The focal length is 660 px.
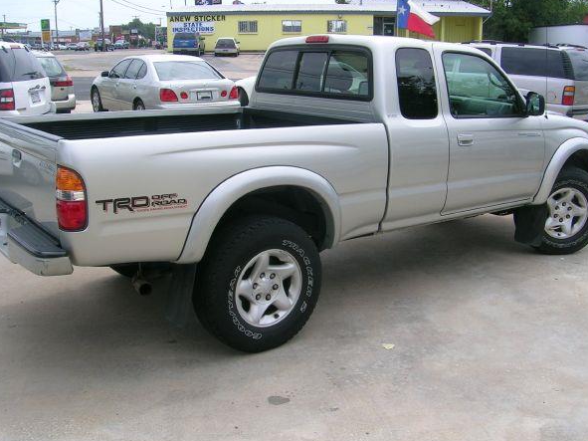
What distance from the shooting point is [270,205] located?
4267 millimetres

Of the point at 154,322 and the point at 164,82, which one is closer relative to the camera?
the point at 154,322

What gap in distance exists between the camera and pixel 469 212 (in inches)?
211

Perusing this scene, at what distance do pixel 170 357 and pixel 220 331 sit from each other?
45 centimetres

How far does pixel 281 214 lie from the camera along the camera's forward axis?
171 inches

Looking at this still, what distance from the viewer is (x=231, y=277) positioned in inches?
153

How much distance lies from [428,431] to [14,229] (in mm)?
2621

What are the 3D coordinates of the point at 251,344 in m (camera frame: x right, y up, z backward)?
(-0.27, -0.77, -4.09)

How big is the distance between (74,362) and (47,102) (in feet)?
26.4

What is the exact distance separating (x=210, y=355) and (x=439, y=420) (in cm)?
150

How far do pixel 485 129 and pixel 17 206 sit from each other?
11.4 ft

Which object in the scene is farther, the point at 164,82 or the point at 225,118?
the point at 164,82

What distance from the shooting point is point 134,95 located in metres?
13.6

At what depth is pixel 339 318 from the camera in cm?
481

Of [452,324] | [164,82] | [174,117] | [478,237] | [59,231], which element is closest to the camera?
[59,231]

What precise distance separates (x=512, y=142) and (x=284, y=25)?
5210cm

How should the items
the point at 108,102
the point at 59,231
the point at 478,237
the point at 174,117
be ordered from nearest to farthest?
the point at 59,231 → the point at 174,117 → the point at 478,237 → the point at 108,102

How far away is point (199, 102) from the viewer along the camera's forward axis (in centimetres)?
1306

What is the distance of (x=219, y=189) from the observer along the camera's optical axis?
12.3 feet

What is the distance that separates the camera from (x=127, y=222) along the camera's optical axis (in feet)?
11.5

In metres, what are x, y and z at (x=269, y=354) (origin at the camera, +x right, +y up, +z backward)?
(-0.16, -0.86, -4.19)

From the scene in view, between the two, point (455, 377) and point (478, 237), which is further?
point (478, 237)

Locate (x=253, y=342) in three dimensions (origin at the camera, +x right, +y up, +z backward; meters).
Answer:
(-0.25, -0.76, -4.09)
